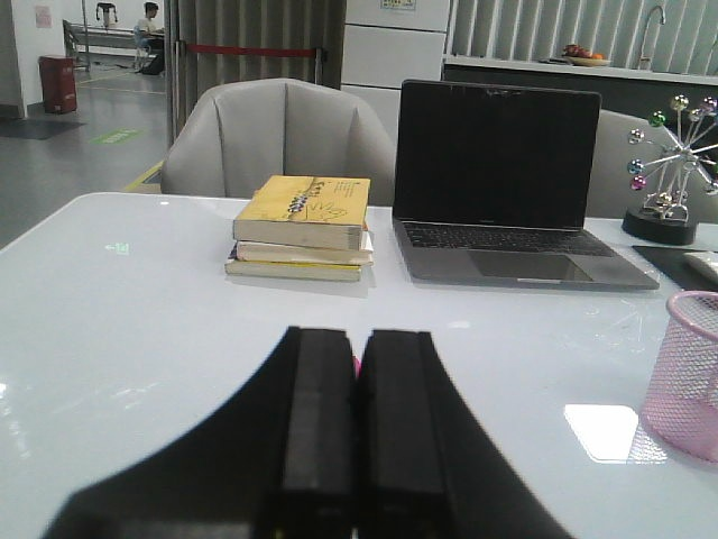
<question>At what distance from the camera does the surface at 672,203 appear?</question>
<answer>86.9 centimeters</answer>
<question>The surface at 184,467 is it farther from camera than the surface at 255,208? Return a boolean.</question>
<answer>False</answer>
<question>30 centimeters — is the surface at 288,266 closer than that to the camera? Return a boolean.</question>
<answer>False</answer>
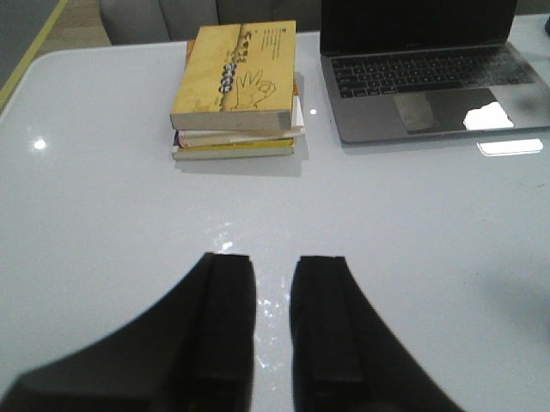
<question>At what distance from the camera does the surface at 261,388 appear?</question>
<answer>34.6 centimeters</answer>
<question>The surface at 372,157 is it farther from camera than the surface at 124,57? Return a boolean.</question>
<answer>False</answer>
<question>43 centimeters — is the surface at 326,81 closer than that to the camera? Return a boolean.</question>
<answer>False</answer>
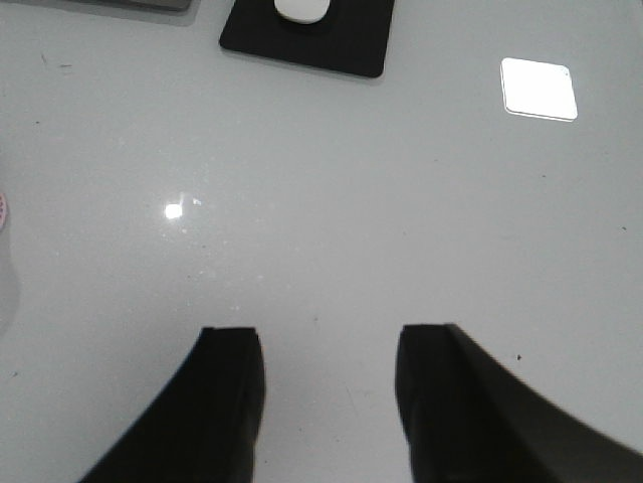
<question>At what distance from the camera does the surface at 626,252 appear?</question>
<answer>41.5 centimeters</answer>
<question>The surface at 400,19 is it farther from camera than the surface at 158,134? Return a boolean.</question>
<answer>True</answer>
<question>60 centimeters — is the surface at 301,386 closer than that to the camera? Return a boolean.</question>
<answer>True</answer>
